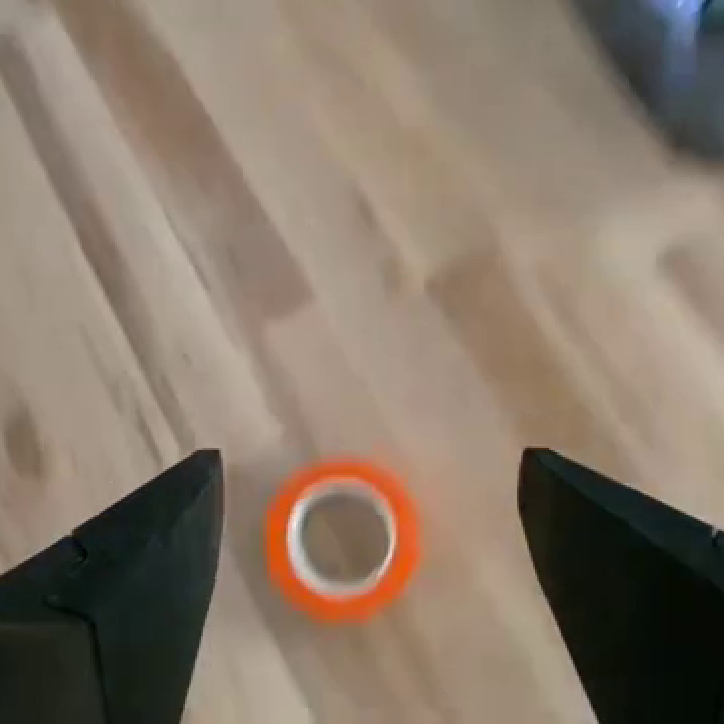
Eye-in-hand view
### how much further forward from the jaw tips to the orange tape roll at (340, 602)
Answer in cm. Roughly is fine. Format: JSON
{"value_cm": 10}

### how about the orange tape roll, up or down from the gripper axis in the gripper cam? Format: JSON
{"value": "down"}

